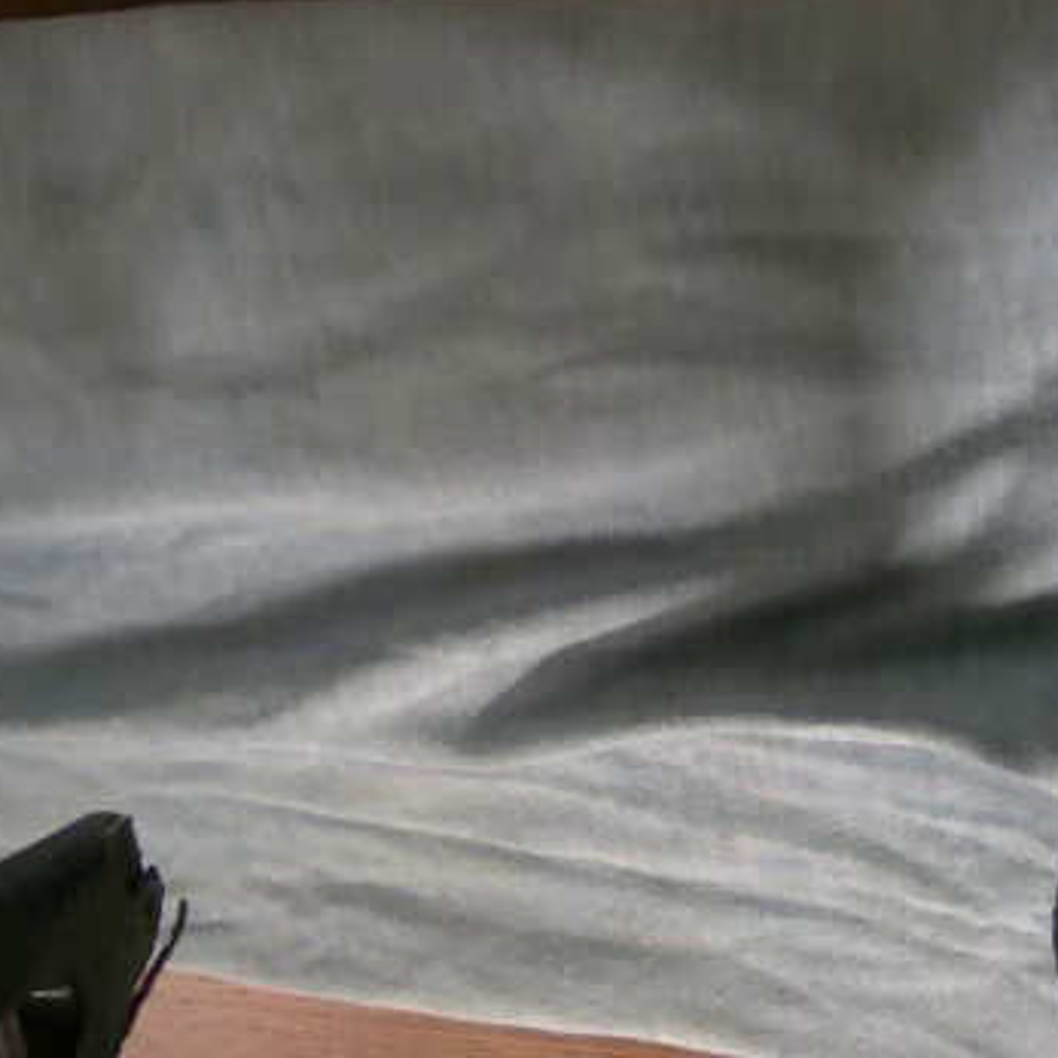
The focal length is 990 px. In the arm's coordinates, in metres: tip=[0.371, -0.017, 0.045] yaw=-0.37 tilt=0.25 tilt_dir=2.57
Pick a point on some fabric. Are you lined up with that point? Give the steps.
Fabric: pixel (623, 461)
Going straight down, the gripper lands at: (697, 615)
Offset right in the picture ≈ -0.012 m
Offset up in the picture ≈ 0.022 m
Picture right, in the arm's axes = (cos(yaw), sin(yaw)) = (cos(-0.37), sin(-0.37)) = (0.932, -0.362)
Picture up, in the arm's axes = (-sin(yaw), cos(yaw)) = (0.362, 0.932)
Move = offset right × picture right + offset up × picture up = -0.012 × (0.932, -0.362) + 0.022 × (0.362, 0.932) = (-0.003, 0.025) m
Target = tip + move = (0.371, -0.017) + (-0.003, 0.025) = (0.368, 0.008) m
Distance to move = √((-0.003)² + 0.025²) = 0.025 m
Lined up (within 0.02 m)? 0.025 ≥ 0.02, so no
